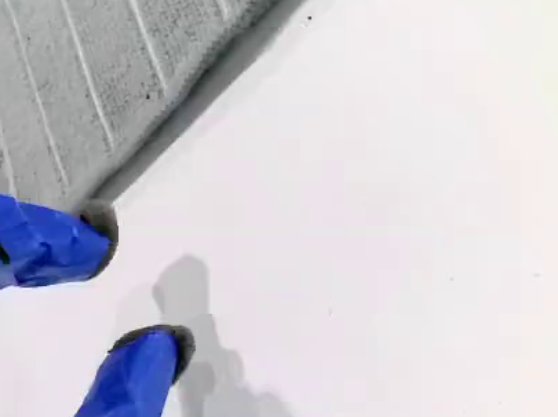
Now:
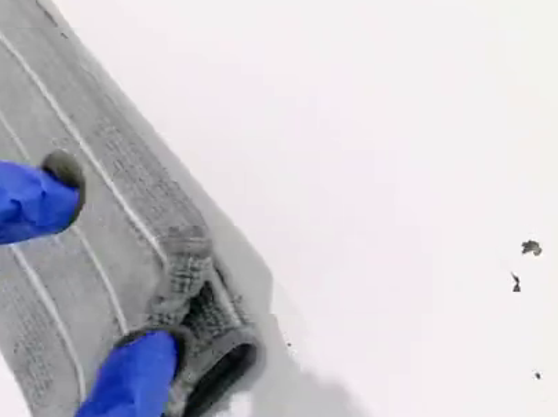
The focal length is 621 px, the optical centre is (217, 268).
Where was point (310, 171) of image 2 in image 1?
out of view
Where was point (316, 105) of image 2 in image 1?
out of view
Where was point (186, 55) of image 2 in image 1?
out of view
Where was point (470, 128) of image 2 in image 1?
out of view
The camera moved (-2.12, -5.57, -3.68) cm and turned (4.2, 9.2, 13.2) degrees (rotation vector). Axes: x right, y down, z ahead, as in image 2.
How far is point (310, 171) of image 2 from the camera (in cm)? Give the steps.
Same point in image 1: out of view, so can't triangulate
Depth by eye ≈ 16.3 cm
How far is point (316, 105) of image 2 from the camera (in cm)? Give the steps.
Same point in image 1: out of view, so can't triangulate
Depth by eye ≈ 16.1 cm
